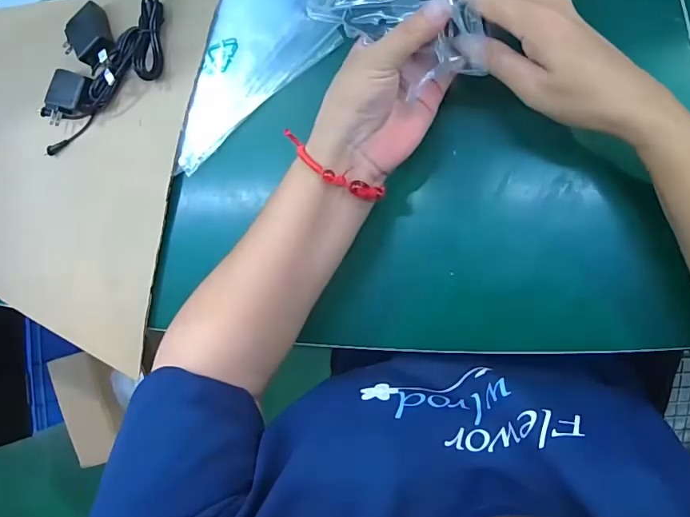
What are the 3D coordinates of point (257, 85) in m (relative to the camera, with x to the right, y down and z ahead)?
(-0.074, -0.146, 0.394)

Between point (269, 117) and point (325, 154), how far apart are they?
0.409 feet

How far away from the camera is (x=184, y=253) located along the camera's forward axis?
0.425 metres

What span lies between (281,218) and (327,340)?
11.1cm

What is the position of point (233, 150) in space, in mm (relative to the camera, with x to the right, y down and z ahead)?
(-95, -92, 405)

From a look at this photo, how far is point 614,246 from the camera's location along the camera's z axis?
1.046 ft

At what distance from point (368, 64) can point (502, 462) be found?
0.780 feet

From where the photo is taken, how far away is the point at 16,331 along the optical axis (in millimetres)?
1087

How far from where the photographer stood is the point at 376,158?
0.303 meters

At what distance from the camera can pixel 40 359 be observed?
1.176 metres

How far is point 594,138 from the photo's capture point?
32.4cm

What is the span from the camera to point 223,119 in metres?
0.403

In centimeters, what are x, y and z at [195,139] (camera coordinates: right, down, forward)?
(-13.2, -10.4, 40.9)

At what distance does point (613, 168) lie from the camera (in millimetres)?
321

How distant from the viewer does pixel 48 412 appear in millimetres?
1209

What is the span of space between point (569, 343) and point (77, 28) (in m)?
0.553
